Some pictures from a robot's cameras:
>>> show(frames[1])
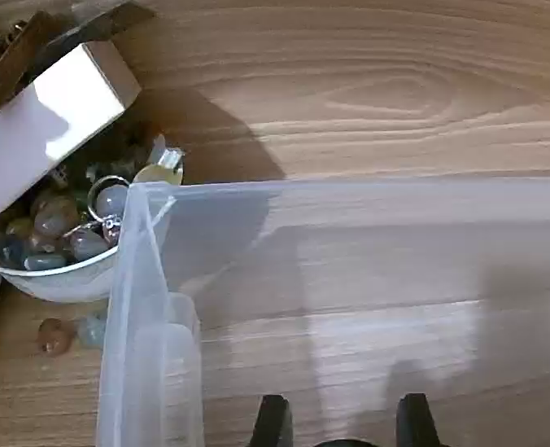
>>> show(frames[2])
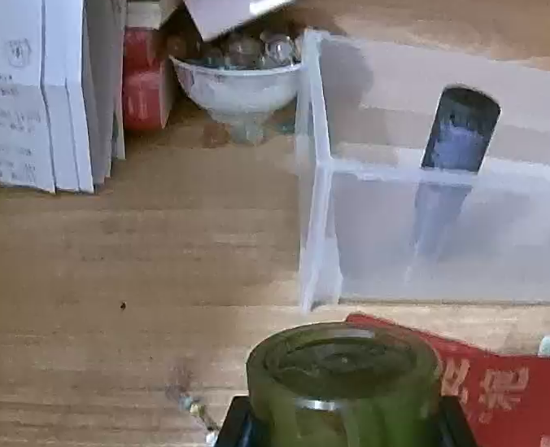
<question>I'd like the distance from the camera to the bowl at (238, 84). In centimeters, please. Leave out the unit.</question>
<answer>31.2</answer>
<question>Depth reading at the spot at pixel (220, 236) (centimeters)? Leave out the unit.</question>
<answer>26.2</answer>
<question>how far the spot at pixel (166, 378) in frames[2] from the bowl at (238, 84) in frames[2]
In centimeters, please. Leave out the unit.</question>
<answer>19.3</answer>
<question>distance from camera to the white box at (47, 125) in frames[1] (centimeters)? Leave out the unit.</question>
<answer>18.2</answer>
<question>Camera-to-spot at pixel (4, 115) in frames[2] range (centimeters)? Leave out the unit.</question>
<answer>25.8</answer>
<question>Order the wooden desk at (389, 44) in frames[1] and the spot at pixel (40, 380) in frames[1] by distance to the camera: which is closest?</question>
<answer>spot at pixel (40, 380) in frames[1]</answer>
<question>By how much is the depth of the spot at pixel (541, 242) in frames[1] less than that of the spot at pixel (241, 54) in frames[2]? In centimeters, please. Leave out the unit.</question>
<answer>9.5</answer>
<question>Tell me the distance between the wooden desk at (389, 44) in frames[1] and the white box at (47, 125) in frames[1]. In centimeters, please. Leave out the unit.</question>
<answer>18.0</answer>
